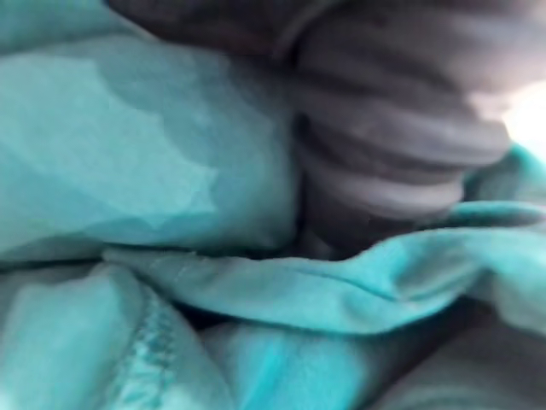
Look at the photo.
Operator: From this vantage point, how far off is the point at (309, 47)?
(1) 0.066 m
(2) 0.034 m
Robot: 1
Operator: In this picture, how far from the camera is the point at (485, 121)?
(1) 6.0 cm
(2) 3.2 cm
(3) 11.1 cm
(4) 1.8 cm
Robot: 1
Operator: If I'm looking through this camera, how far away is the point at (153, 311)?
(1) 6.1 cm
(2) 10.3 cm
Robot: 1
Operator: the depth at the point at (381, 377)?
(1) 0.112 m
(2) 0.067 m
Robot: 2
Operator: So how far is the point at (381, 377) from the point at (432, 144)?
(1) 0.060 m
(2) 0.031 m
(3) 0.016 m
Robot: 1
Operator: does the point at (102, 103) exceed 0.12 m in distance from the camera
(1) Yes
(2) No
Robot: 2
